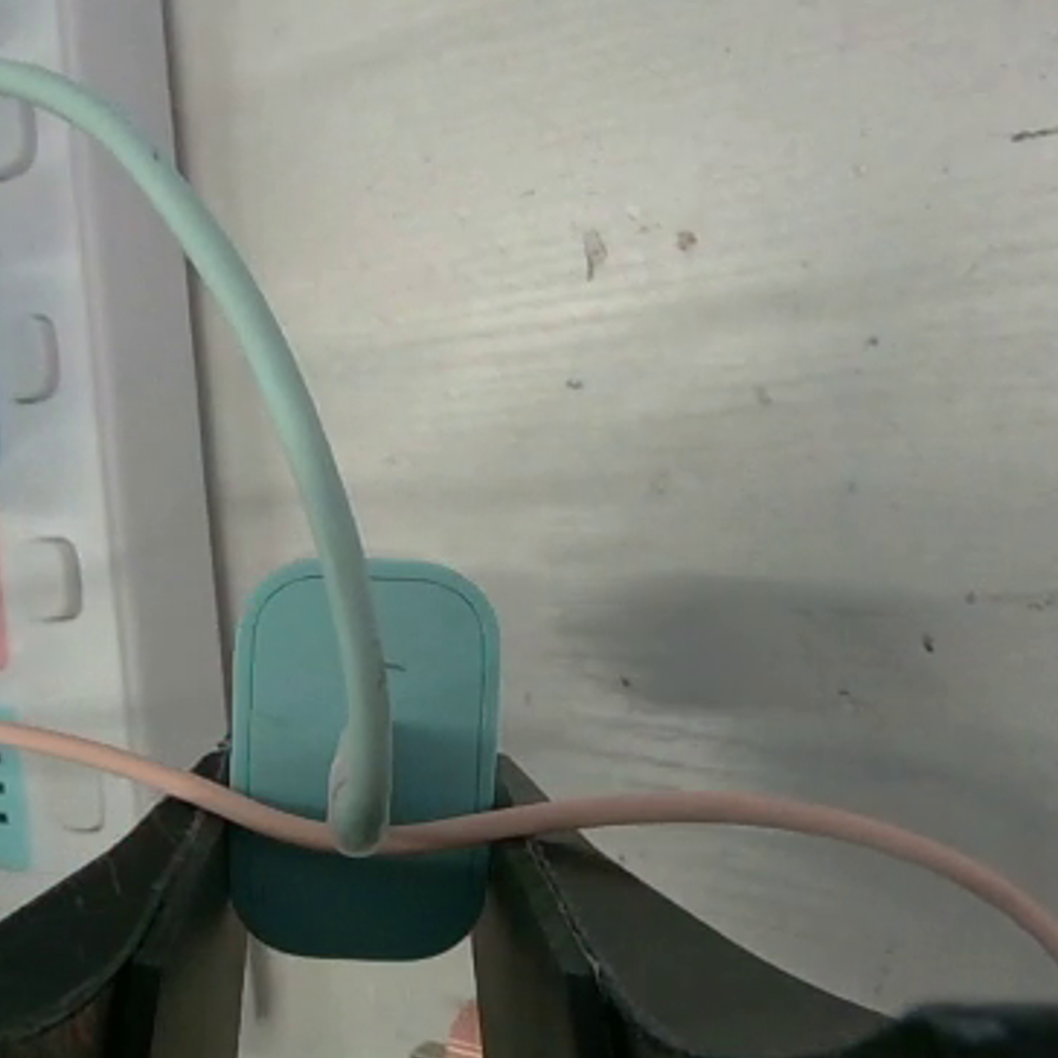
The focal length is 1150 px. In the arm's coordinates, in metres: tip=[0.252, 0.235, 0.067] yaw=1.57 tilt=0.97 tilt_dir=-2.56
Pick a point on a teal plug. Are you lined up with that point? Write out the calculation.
Teal plug: pixel (306, 902)
Going straight down, the gripper lands at: (573, 723)
Gap right in the image ≈ 0.010 m, ignoring height (the point only appears left of the landing spot because of the viewpoint)
Gap up in the image ≈ -0.008 m
Image right, in the arm's axes = (cos(yaw), sin(yaw)) = (cos(1.57), sin(1.57)) = (0.001, 1.000)
Image up, in the arm's axes = (-sin(yaw), cos(yaw)) = (-1.000, 0.001)
Move = gap right × image right + gap up × image up = 0.010 × (0.001, 1.000) + (-0.008) × (-1.000, 0.001) = (0.008, 0.010) m
Goal = tip + move = (0.252, 0.235) + (0.008, 0.010) = (0.260, 0.245) m
Length of the move = √(0.008² + 0.010²) = 0.013 m
Lined up (within 0.02 m)? 0.013 < 0.02, so yes
